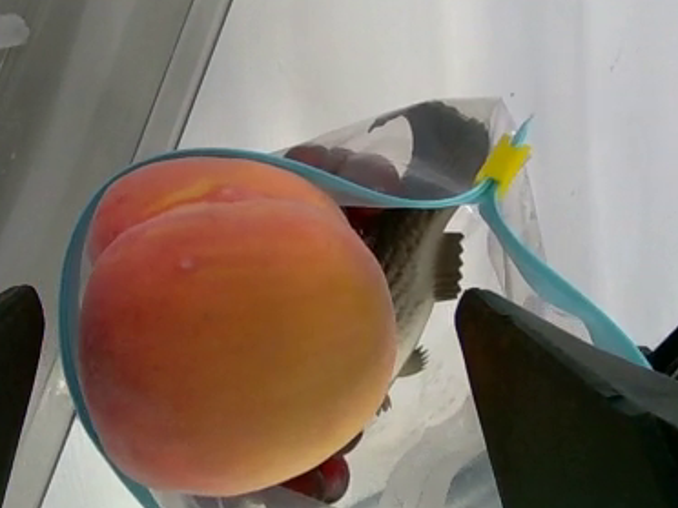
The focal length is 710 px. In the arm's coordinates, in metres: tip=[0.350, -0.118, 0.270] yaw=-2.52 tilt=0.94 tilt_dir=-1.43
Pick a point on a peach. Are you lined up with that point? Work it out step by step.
Peach: at (237, 319)
Going straight down, the gripper lands at: (254, 304)
Error right in the image ≈ -0.006 m
Error up in the image ≈ -0.002 m
Image right, in the arm's axes = (cos(yaw), sin(yaw)) = (cos(-2.52), sin(-2.52)) = (-0.813, -0.582)
Image up, in the arm's axes = (-sin(yaw), cos(yaw)) = (0.582, -0.813)
Move = error right × image right + error up × image up = -0.006 × (-0.813, -0.582) + (-0.002) × (0.582, -0.813) = (0.004, 0.005) m
Target = tip + move = (0.350, -0.118) + (0.004, 0.005) = (0.354, -0.113) m
Distance to move = √(0.004² + 0.005²) = 0.006 m
Lined up (within 0.02 m)? 0.006 < 0.02, so yes
